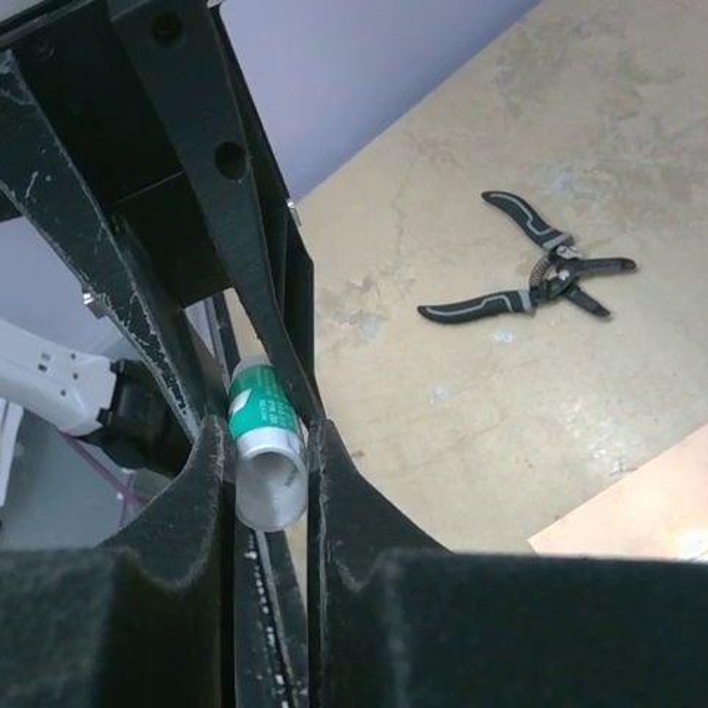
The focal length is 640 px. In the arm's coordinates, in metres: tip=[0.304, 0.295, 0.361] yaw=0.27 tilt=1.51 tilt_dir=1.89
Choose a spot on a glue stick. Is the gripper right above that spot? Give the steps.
Glue stick: pixel (272, 475)
Spot straight below the gripper: below the picture
Error right in the picture ≈ 0.013 m
Error up in the picture ≈ -0.012 m (as if seen from straight overhead; perspective puts the point's pixel above the landing spot)
Picture right, in the arm's axes = (cos(yaw), sin(yaw)) = (cos(0.27), sin(0.27)) = (0.964, 0.267)
Picture up, in the arm's axes = (-sin(yaw), cos(yaw)) = (-0.267, 0.964)
Move = error right × picture right + error up × picture up = 0.013 × (0.964, 0.267) + (-0.012) × (-0.267, 0.964) = (0.016, -0.008) m
Goal = tip + move = (0.304, 0.295) + (0.016, -0.008) = (0.320, 0.287) m
Length of the move = √(0.016² + (-0.008)²) = 0.018 m
Lined up (within 0.02 m)? 0.018 < 0.02, so yes
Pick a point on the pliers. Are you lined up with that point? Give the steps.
Pliers: pixel (562, 266)
Spot straight below the gripper: below the picture
Error right in the picture ≈ 0.049 m
Error up in the picture ≈ 0.302 m
Picture right, in the arm's axes = (cos(yaw), sin(yaw)) = (cos(0.27), sin(0.27)) = (0.964, 0.267)
Picture up, in the arm's axes = (-sin(yaw), cos(yaw)) = (-0.267, 0.964)
Move = error right × picture right + error up × picture up = 0.049 × (0.964, 0.267) + 0.302 × (-0.267, 0.964) = (-0.033, 0.304) m
Goal = tip + move = (0.304, 0.295) + (-0.033, 0.304) = (0.271, 0.599) m
Length of the move = √((-0.033)² + 0.304²) = 0.306 m
Lined up (within 0.02 m)? 0.306 ≥ 0.02, so no
